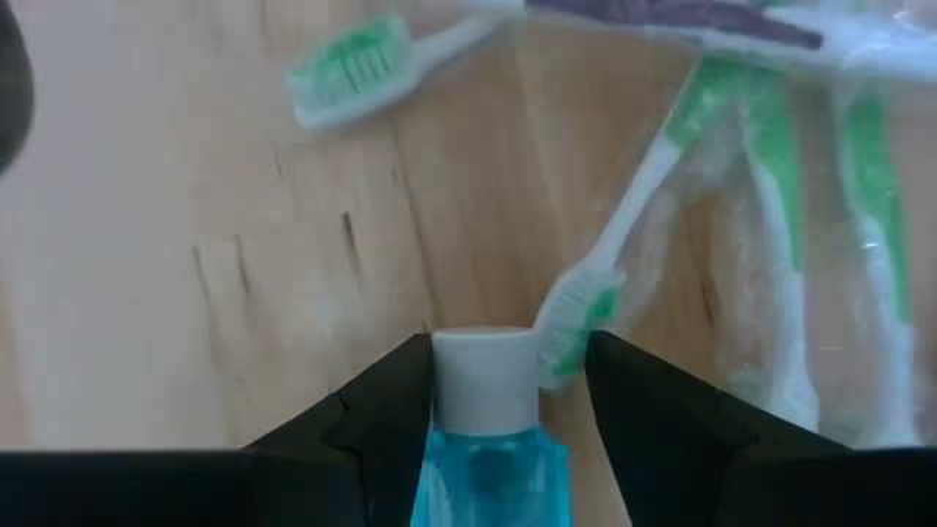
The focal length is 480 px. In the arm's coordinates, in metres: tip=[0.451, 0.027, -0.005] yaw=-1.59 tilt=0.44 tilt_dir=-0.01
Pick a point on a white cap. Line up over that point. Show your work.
White cap: pixel (486, 356)
Where the gripper would land: (515, 350)
Gap right in the image ≈ -0.007 m
Gap up in the image ≈ 0.001 m
Image right, in the arm's axes = (cos(yaw), sin(yaw)) = (cos(-1.59), sin(-1.59)) = (-0.019, -1.000)
Image up, in the arm's axes = (-sin(yaw), cos(yaw)) = (1.000, -0.019)
Move = gap right × image right + gap up × image up = -0.007 × (-0.019, -1.000) + 0.001 × (1.000, -0.019) = (0.001, 0.007) m
Target = tip + move = (0.451, 0.027) + (0.001, 0.007) = (0.452, 0.034) m
Distance to move = √(0.001² + 0.007²) = 0.007 m
Lined up already (within 0.02 m)? 0.007 < 0.02, so yes
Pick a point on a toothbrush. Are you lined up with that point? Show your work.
Toothbrush: pixel (372, 65)
Where the gripper would land: (515, 350)
Gap right in the image ≈ -0.033 m
Gap up in the image ≈ 0.068 m
Image right, in the arm's axes = (cos(yaw), sin(yaw)) = (cos(-1.59), sin(-1.59)) = (-0.019, -1.000)
Image up, in the arm's axes = (-sin(yaw), cos(yaw)) = (1.000, -0.019)
Move = gap right × image right + gap up × image up = -0.033 × (-0.019, -1.000) + 0.068 × (1.000, -0.019) = (0.069, 0.032) m
Target = tip + move = (0.451, 0.027) + (0.069, 0.032) = (0.520, 0.059) m
Distance to move = √(0.069² + 0.032²) = 0.076 m
Lined up (within 0.02 m)? 0.076 ≥ 0.02, so no
